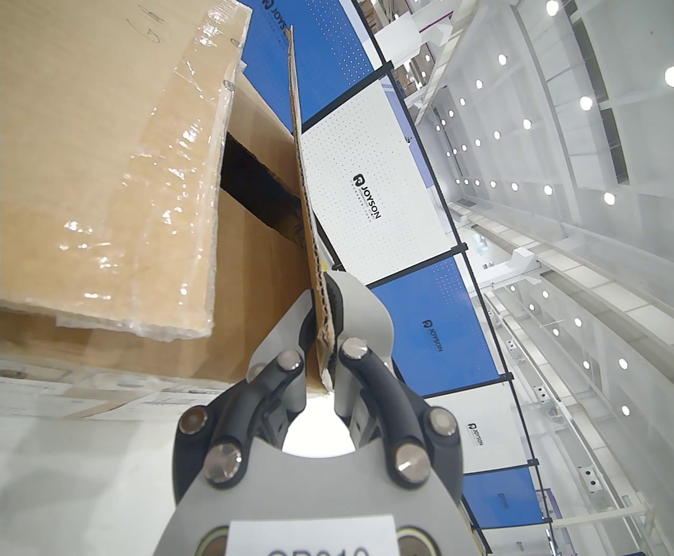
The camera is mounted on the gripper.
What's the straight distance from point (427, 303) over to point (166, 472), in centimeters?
Approximately 241.2 cm
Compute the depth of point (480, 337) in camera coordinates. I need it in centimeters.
Approximately 237.5 cm
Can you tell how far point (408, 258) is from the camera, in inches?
Approximately 90.1 in
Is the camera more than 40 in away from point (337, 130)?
Yes
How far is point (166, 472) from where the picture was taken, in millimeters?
Approximately 208 mm
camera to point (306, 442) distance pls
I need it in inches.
Approximately 14.2 in
